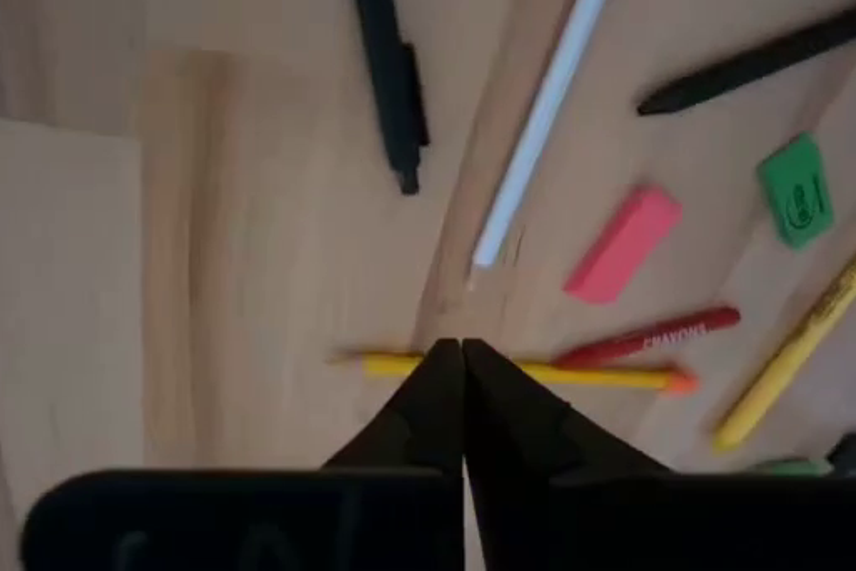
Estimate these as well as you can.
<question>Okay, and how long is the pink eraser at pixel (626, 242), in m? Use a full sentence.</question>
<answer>At full length, the pink eraser at pixel (626, 242) measures close to 0.050 m.</answer>
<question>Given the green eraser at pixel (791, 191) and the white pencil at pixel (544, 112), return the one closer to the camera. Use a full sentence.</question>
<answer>The green eraser at pixel (791, 191) and the white pencil at pixel (544, 112) differ in depth, and the closer of them is the white pencil.</answer>
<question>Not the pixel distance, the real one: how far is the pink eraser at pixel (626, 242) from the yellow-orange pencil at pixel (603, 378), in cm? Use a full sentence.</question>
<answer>The distance from the pink eraser at pixel (626, 242) to the yellow-orange pencil at pixel (603, 378) is 6.7 cm.</answer>
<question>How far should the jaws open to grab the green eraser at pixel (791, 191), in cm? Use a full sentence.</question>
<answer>The estimated width of the green eraser at pixel (791, 191) is 2.4 cm.</answer>
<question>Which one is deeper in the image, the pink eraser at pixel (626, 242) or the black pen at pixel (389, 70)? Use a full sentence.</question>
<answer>Of the two, the black pen at pixel (389, 70) and the pink eraser at pixel (626, 242), the farther is the pink eraser.</answer>
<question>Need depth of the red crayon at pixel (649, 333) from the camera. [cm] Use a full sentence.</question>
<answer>Along the camera's viewing axis, the red crayon at pixel (649, 333) is 24.0 cm out.</answer>
